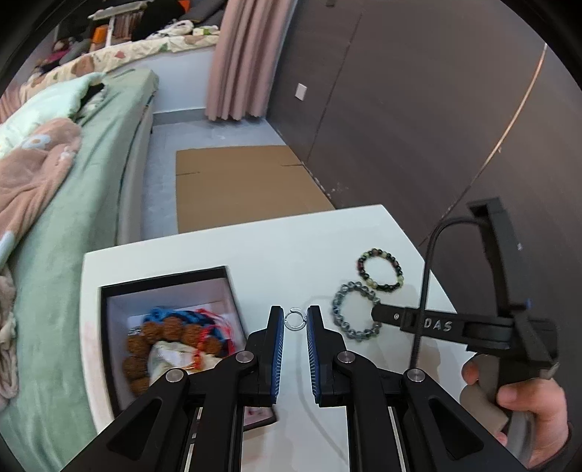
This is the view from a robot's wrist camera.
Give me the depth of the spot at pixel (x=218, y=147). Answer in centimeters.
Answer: 118.2 centimeters
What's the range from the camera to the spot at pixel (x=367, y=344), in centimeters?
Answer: 20.4 centimeters
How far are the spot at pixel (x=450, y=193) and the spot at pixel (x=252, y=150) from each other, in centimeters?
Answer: 103.1 centimeters
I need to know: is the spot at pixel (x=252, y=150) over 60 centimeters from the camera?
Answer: yes
